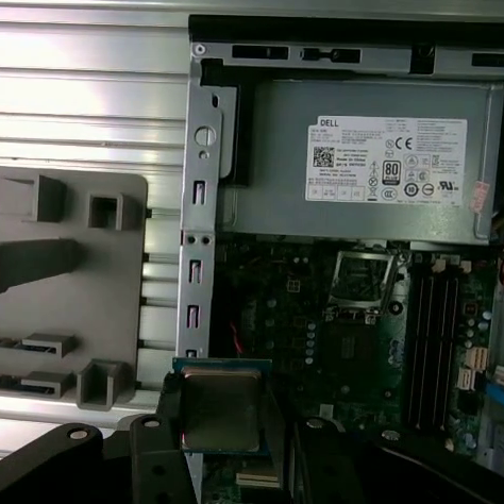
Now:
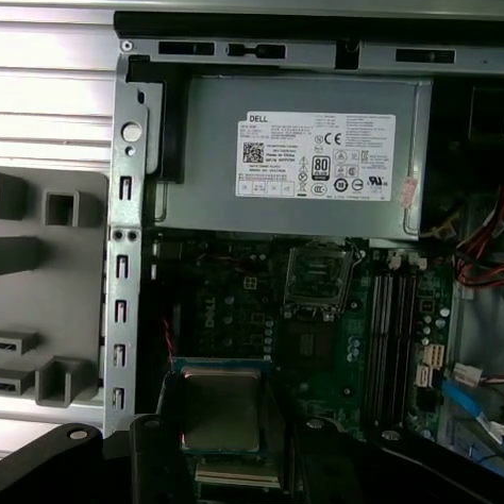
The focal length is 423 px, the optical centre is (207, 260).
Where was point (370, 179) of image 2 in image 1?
[441, 183]
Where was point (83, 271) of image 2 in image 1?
[120, 274]
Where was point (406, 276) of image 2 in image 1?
[449, 279]
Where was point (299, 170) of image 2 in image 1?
[369, 175]
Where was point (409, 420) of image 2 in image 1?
[451, 423]
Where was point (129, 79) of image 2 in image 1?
[203, 82]
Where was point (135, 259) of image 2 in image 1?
[208, 264]
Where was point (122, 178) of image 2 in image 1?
[196, 182]
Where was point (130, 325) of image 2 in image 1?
[202, 331]
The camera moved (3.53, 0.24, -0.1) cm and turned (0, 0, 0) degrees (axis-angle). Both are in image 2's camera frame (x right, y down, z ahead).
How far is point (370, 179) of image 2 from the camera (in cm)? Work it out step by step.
Match in image 1: (441, 183)
Lens distortion: small
Without the rotation = (441, 183) rotated by (0, 0, 0) degrees = (441, 183)
Shift in x = 441 - 370 = 71 px
Pixels from centre = 441 - 207 = 234 px
Depth = (focal length * move right - pixels from centre * move ahead) / shift = (423 * 3.53 - 234 * (-0.1)) / 71 = (1493.19 - (-23.4)) / 71 = 1516.59 / 71 = 21.4 cm
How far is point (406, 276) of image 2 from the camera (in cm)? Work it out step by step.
Match in image 1: (449, 279)
Lens distortion: small
Without the rotation = (449, 279) rotated by (0, 0, 0) degrees = (449, 279)
Shift in x = 449 - 406 = 43 px
Pixels from centre = 449 - 207 = 242 px
Depth = (focal length * move right - pixels from centre * move ahead) / shift = (423 * 3.53 - 242 * (-0.1)) / 43 = (1493.19 - (-24.2)) / 43 = 1517.39 / 43 = 35.3 cm
